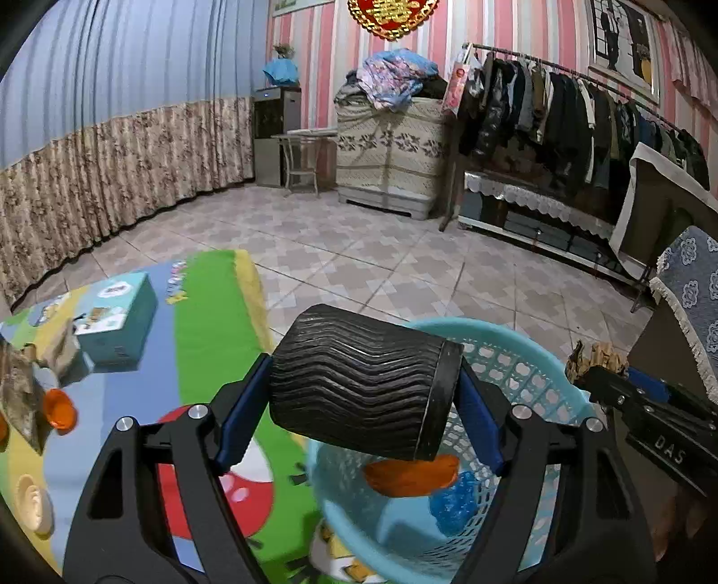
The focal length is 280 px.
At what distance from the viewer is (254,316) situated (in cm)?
30.7

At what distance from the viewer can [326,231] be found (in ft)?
5.460

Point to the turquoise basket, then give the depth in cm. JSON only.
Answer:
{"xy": [529, 360], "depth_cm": 23.9}

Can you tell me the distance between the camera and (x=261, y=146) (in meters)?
2.396

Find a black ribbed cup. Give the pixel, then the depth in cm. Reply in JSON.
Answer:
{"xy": [359, 382], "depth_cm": 9.8}

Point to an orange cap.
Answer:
[59,411]

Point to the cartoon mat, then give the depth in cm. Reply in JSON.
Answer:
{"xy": [202, 323], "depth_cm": 26.5}

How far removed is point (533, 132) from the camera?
3.908 ft

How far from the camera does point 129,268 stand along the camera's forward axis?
4.035 ft

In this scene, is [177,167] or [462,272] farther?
[177,167]

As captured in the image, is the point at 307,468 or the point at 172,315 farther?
the point at 172,315

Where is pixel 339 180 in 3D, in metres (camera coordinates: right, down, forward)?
(-0.143, -0.813, 2.040)

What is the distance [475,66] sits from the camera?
1186 mm

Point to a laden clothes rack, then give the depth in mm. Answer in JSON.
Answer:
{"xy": [561, 108], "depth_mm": 1020}

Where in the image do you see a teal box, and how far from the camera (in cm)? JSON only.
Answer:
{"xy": [121, 318], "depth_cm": 19.5}

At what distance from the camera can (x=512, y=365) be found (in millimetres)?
254

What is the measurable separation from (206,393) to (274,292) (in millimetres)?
958

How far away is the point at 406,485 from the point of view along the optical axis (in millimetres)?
306

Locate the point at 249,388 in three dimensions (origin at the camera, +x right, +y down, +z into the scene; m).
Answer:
(-0.037, 0.035, 0.085)

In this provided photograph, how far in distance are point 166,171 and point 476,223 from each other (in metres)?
2.573

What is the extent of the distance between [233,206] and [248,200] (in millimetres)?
162

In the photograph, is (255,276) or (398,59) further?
(398,59)

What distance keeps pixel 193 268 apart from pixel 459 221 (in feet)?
5.917
